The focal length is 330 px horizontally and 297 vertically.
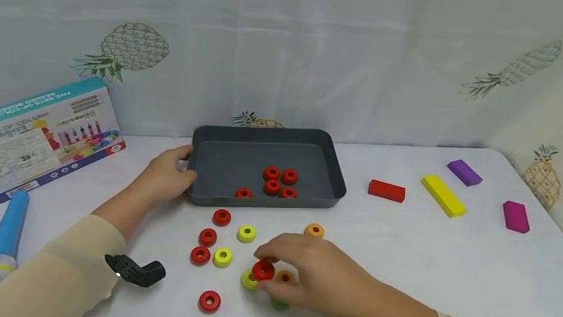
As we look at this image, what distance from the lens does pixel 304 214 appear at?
1.846ft

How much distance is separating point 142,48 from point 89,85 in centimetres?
11.1

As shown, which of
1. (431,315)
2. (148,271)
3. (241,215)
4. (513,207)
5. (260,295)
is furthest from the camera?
(513,207)

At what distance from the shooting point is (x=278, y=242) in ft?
1.249

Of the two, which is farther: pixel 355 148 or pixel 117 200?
pixel 355 148

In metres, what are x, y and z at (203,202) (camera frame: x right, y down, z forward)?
(-0.134, 0.083, 0.551)

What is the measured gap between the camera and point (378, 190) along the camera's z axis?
2.040 ft

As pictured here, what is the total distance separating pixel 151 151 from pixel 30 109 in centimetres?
22.2

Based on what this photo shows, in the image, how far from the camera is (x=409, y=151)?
71.9cm

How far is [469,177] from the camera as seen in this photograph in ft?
2.174

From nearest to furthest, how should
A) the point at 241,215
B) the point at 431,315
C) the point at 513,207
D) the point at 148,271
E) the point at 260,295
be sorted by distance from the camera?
the point at 431,315
the point at 148,271
the point at 260,295
the point at 241,215
the point at 513,207

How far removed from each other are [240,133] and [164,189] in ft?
0.870

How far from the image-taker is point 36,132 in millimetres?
454

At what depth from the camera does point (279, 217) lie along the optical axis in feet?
1.800

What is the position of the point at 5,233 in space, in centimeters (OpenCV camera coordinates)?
(-39.5, 12.0, 43.9)

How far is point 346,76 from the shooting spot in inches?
21.27

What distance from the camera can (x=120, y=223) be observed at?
39.0 centimetres

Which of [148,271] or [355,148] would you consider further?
[355,148]

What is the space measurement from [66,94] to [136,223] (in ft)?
0.794

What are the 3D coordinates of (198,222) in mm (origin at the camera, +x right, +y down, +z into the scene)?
(-137, 116, 528)

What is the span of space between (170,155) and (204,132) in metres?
0.181

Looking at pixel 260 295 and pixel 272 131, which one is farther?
pixel 272 131

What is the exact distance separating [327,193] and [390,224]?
11.8 centimetres
